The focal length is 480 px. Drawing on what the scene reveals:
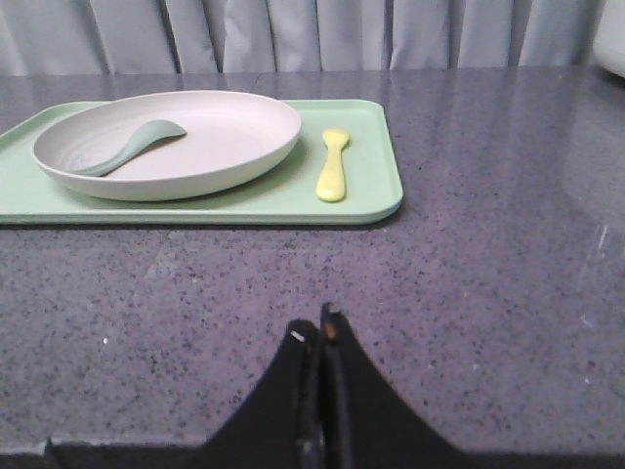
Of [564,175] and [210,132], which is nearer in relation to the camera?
[564,175]

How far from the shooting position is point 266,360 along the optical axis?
0.750 ft

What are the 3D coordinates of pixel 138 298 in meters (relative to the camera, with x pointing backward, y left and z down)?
(-0.272, 0.096, 0.042)

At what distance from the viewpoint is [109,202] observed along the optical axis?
0.369 m

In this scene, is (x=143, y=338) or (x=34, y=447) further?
(x=143, y=338)

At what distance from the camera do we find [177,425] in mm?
199

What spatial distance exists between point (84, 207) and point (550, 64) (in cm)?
66.9

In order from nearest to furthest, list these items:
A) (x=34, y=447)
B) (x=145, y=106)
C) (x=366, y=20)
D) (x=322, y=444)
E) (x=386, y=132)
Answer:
1. (x=322, y=444)
2. (x=34, y=447)
3. (x=386, y=132)
4. (x=145, y=106)
5. (x=366, y=20)

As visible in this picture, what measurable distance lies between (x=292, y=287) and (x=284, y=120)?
9.26 inches

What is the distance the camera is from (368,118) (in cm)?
52.7

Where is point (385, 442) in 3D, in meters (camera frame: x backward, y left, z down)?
(-0.066, -0.010, 0.030)

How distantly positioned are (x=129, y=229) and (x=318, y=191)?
0.139m

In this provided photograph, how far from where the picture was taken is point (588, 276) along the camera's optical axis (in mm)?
277

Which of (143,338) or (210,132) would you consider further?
(210,132)

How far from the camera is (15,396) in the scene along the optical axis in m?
0.215

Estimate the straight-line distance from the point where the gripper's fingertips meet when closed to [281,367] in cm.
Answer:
3.0

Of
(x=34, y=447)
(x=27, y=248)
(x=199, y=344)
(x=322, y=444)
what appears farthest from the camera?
(x=27, y=248)

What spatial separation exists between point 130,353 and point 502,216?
0.835 feet

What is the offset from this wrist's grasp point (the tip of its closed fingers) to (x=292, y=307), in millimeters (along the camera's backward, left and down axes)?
(-144, 12, 14)

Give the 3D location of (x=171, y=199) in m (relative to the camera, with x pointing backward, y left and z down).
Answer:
(-0.370, 0.106, -0.018)

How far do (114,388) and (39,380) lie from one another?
3.7 cm

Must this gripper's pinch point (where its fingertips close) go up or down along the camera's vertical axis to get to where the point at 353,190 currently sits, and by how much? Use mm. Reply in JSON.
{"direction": "up", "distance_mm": 58}

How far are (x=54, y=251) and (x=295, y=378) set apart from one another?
0.937ft

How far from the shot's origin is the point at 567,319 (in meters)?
0.247

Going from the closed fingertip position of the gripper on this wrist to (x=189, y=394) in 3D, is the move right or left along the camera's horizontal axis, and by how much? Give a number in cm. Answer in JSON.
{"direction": "left", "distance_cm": 5.6}

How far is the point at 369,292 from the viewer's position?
26.9 centimetres

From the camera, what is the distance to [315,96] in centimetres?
62.1
